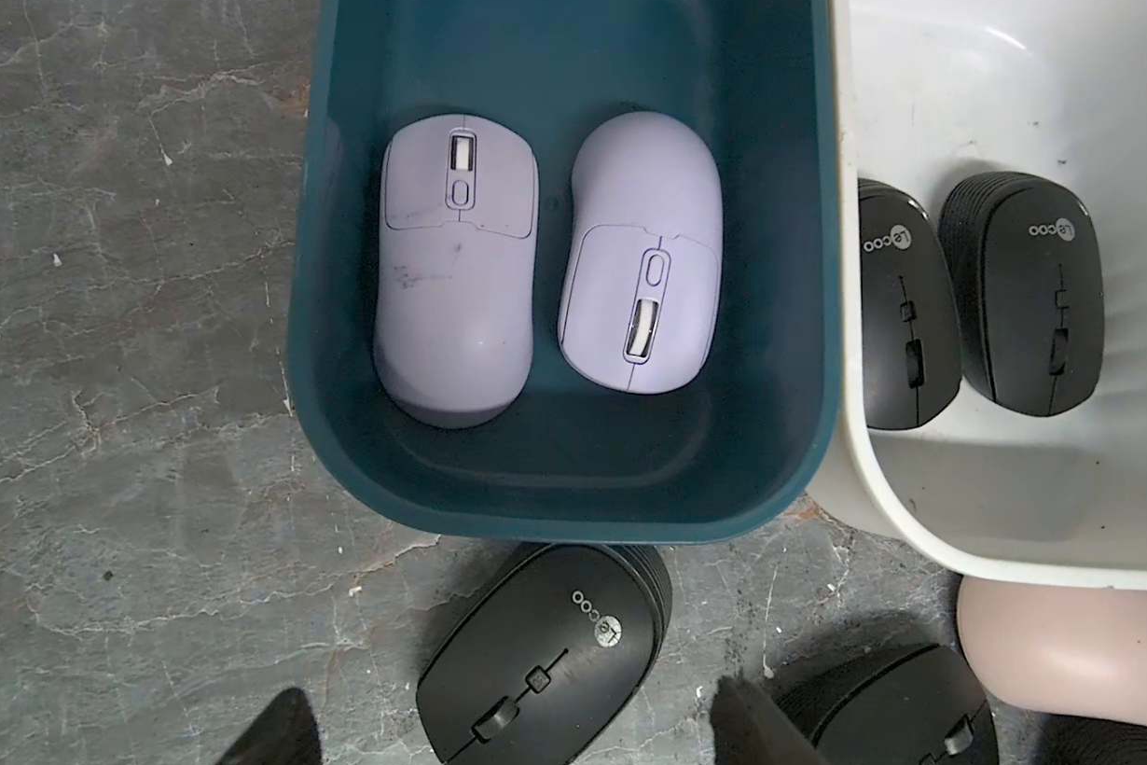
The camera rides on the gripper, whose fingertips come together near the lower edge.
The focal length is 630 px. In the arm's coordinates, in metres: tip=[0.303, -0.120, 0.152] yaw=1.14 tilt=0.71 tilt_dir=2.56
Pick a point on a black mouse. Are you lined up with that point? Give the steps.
Black mouse: pixel (541, 666)
Spot straight below the gripper: (475, 626)
Error right in the image ~ 0.022 m
Error up in the image ~ -0.011 m
Image right, in the arm's axes = (cos(yaw), sin(yaw)) = (cos(1.14), sin(1.14)) = (0.418, 0.909)
Image up, in the arm's axes = (-sin(yaw), cos(yaw)) = (-0.909, 0.418)
Move = error right * image right + error up * image up = 0.022 * (0.418, 0.909) + (-0.011) * (-0.909, 0.418) = (0.019, 0.015) m
Target = tip + move = (0.303, -0.120) + (0.019, 0.015) = (0.322, -0.105) m
Distance to move = sqrt(0.019**2 + 0.015**2) = 0.024 m
Lined up (within 0.02 m)? 0.024 >= 0.02, so no
